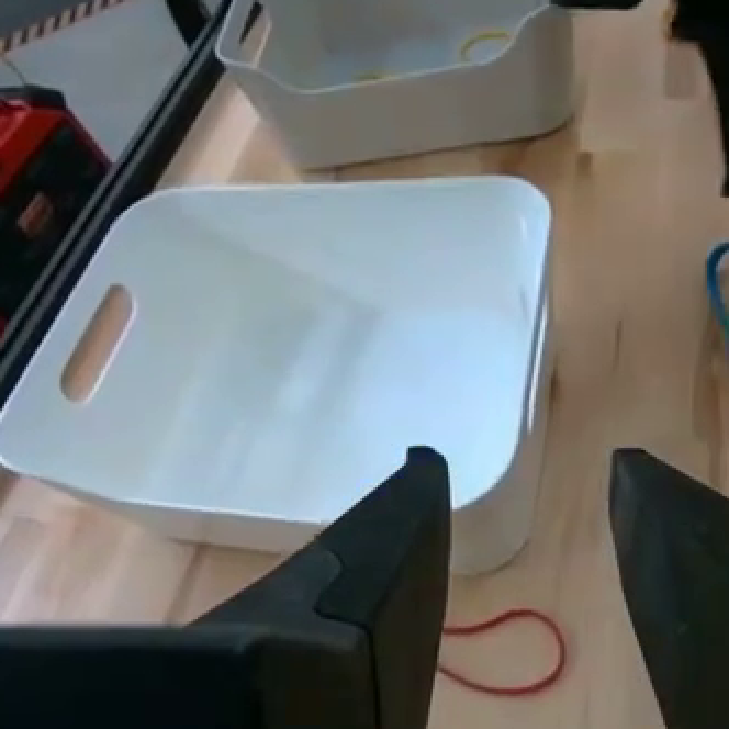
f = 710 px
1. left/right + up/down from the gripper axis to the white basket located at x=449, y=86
21 mm to the left, 60 mm up
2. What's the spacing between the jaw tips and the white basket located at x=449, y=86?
roughly 313 mm
